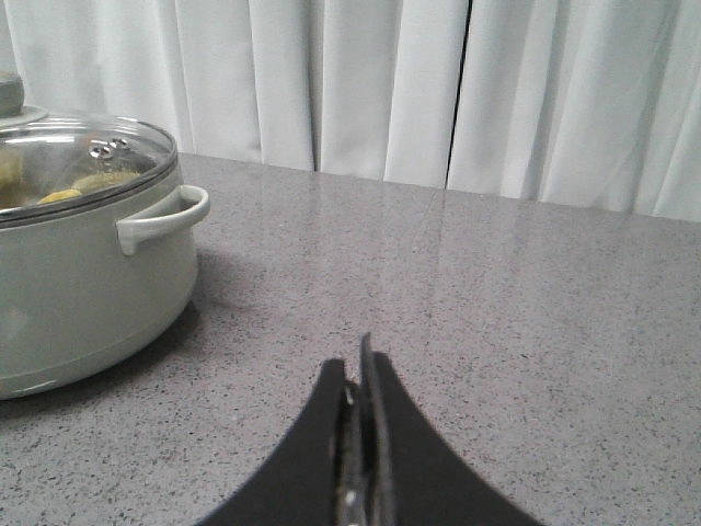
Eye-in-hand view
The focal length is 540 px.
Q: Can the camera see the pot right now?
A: Yes.
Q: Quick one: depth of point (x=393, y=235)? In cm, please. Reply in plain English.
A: Estimated at 62.7 cm.
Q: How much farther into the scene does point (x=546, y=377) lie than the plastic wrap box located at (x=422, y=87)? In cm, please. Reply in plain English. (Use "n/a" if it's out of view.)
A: n/a
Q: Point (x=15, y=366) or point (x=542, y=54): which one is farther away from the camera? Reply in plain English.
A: I'd go with point (x=542, y=54).
